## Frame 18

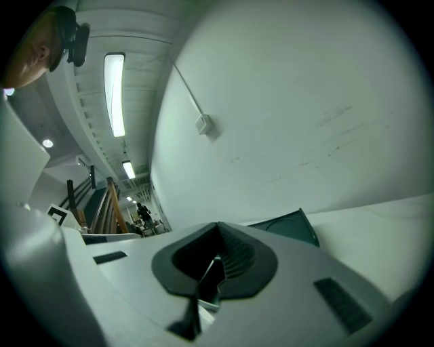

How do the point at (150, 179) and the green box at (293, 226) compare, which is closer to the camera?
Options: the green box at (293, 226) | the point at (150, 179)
the green box at (293, 226)

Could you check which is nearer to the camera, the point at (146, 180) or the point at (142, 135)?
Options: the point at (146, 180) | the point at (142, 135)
the point at (142, 135)

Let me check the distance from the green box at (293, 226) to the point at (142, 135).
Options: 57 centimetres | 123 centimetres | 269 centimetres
269 centimetres

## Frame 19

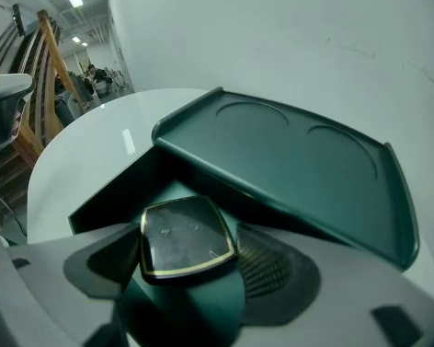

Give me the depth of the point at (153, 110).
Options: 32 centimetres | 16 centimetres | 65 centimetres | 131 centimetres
32 centimetres

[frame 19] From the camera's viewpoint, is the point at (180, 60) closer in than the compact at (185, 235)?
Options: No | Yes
No

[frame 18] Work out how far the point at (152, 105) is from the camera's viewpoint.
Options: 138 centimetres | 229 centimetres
138 centimetres

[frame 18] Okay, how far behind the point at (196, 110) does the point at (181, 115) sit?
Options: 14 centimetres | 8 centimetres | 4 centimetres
14 centimetres

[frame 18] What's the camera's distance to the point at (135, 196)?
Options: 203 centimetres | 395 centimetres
395 centimetres

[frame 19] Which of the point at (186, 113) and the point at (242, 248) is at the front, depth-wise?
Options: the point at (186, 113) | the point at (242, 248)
the point at (242, 248)

